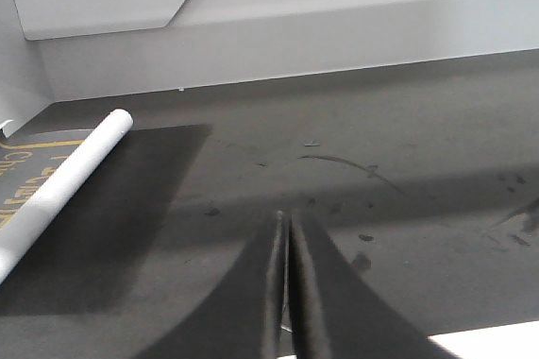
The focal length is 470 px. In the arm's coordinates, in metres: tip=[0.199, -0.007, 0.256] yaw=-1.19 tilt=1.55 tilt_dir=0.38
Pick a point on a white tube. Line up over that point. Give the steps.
White tube: at (24, 229)
Going straight down, the gripper lands: below the picture
Offset right in the picture: about -0.251 m
Offset up in the picture: about 0.267 m
Picture right, in the arm's axes = (cos(yaw), sin(yaw)) = (cos(-1.19), sin(-1.19)) = (0.372, -0.928)
Picture up, in the arm's axes = (-sin(yaw), cos(yaw)) = (0.928, 0.372)
Move = offset right * picture right + offset up * picture up = -0.251 * (0.372, -0.928) + 0.267 * (0.928, 0.372) = (0.154, 0.332) m
New position = tip + move = (0.199, -0.007) + (0.154, 0.332) = (0.353, 0.325) m
Length of the move = sqrt(0.154^2 + 0.332^2) = 0.366 m
Lined up to begin with (within 0.02 m)? 0.366 >= 0.02, so no
